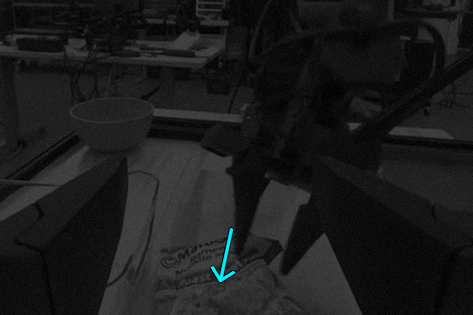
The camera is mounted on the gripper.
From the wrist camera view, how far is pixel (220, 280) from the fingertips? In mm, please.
242
